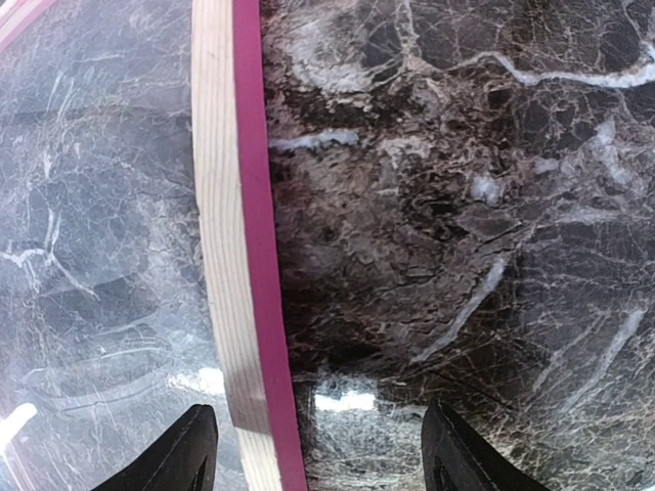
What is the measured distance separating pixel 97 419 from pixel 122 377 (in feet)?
0.164

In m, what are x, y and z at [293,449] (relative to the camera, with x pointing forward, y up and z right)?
(0.110, -0.072, -0.009)

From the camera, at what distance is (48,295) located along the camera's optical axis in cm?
15.3

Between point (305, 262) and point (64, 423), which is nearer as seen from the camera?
point (305, 262)

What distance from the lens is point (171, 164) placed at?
0.117 meters

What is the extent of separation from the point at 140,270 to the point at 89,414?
111 mm

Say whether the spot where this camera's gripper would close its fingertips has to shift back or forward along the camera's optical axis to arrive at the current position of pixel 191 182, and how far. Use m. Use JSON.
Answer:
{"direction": "forward", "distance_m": 0.022}

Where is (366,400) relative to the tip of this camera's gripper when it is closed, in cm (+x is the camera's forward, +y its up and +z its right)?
(1.3, 0.2, 1.5)

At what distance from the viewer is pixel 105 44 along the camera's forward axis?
12.3 cm

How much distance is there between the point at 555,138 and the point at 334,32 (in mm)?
73

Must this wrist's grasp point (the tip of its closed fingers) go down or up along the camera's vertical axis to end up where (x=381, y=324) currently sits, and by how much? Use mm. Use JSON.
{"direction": "up", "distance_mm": 28}

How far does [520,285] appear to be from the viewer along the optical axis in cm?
8.9

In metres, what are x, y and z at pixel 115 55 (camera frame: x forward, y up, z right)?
(0.121, 0.084, -0.090)

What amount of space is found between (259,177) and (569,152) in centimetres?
9.1

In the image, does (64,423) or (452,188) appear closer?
(452,188)

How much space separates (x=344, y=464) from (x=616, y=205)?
12.6cm

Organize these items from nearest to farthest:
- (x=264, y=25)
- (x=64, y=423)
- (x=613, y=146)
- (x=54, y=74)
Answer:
(x=613, y=146), (x=264, y=25), (x=54, y=74), (x=64, y=423)

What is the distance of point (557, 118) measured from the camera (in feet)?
0.260

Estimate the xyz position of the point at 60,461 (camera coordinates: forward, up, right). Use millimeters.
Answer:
(187, -169, -202)

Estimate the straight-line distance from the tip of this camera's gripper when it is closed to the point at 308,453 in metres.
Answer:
0.034

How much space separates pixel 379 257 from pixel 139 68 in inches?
4.69

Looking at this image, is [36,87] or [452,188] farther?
[36,87]

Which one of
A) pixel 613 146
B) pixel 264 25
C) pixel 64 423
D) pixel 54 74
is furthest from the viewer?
pixel 64 423

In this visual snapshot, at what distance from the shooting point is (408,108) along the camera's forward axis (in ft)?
0.302

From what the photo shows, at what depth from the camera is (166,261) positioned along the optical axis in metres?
0.123

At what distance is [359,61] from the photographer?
0.309 feet

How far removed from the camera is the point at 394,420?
0.104 meters
